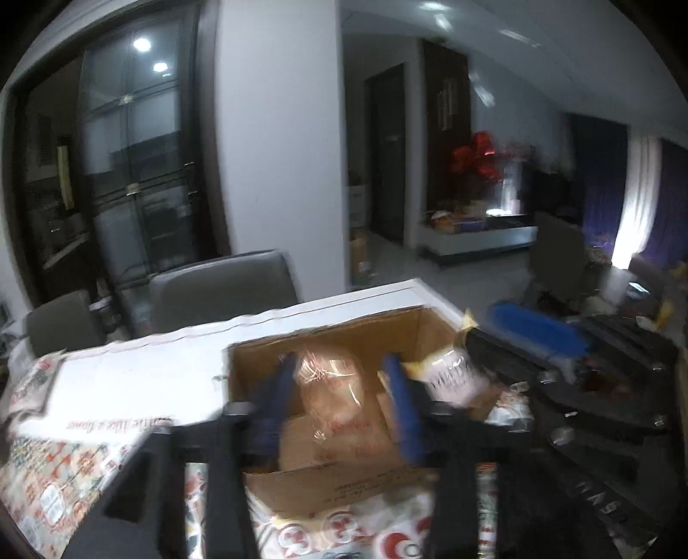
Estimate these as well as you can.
Query: How far away does pixel column 225, row 266 sit from the point where this was shot, in cm?
Result: 57.8 centimetres
Query: Distance of pixel column 308, row 147 from the lens, in cm?
Result: 112.2 centimetres
Query: Which has the larger distance to the camera, pixel column 510, row 165 or pixel column 495, row 413?
Result: pixel column 510, row 165
Query: Depth estimate for pixel column 142, row 251, please. Use cm.
Result: 112.0 centimetres
Query: Work out how far pixel column 510, row 165 is from pixel column 142, row 251. Use cm.
Result: 366.6 centimetres
Query: In this image, is pixel column 416, row 301 over 110 centimetres away from the camera?
Result: no
